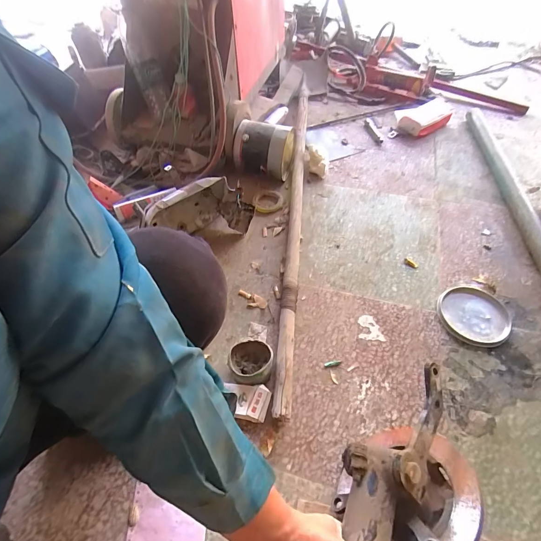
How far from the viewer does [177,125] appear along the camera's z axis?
1.055 metres

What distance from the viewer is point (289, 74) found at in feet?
5.277

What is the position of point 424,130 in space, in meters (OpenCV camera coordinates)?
(0.573, -0.519, 1.201)

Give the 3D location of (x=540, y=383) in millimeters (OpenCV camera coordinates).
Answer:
(540, 227, 641)

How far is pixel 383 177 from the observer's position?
3.506ft

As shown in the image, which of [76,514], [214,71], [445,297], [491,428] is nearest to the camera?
[76,514]

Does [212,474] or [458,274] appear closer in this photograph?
[212,474]

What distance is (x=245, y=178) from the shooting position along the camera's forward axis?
1066 millimetres

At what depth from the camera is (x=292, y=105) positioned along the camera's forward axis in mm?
1287

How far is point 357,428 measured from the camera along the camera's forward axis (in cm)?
59.2

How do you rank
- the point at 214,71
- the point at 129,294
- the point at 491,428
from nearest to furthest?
the point at 129,294 → the point at 491,428 → the point at 214,71

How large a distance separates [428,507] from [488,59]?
230.4cm

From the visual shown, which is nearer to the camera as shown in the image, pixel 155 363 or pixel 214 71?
pixel 155 363

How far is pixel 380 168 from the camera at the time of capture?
1.103 meters

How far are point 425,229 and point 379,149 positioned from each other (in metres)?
0.406

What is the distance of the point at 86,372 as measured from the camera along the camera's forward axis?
20.6 cm

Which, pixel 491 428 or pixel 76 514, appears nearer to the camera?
pixel 76 514

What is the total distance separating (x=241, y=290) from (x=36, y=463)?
51.3cm

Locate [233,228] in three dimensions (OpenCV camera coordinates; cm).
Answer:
(-10.8, -11.9, 90.5)

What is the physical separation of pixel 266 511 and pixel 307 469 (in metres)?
0.252

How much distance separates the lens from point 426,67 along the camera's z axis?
152.9cm

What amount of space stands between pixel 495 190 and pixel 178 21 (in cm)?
108.0

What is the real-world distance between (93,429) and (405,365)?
1.981 ft
